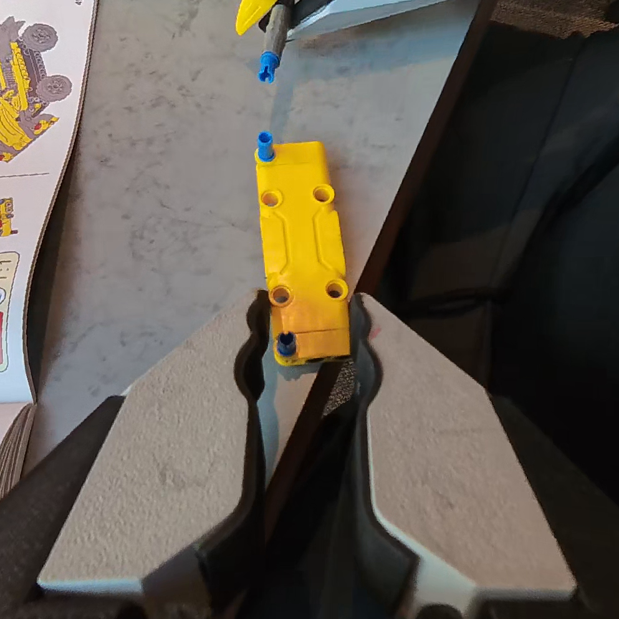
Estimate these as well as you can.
Q1. Which of pixel column 457, row 571 and pixel column 495, row 313 is the camera farther from? Answer in a sentence.
A1. It's pixel column 495, row 313.

Q2. Camera-to-pixel column 573, row 230 range? Tell me briefly.
A2. About 20.2 centimeters from the camera.

Q3. I need the actual distance from pixel column 495, row 313 to pixel column 457, row 571, not the on-screen one. Answer in a sentence.
A3. They're about 18.7 centimeters apart.

Q4. Give me the depth of pixel column 214, row 480. Tell me briefly.
A4. Looks like 7.6 centimeters.

Q5. farther from camera: pixel column 390, row 197 or pixel column 144, row 426? Answer in a sentence.
A5. It would be pixel column 390, row 197.

Q6. Between pixel column 390, row 197 and pixel column 89, row 250, how far is it? Tell me briefly.
A6. 10.5 centimeters or so.

Q7. how far away is pixel column 89, row 250 from the camera in this shot
Answer in a sentence.
A7. I'd estimate 17.6 centimeters.

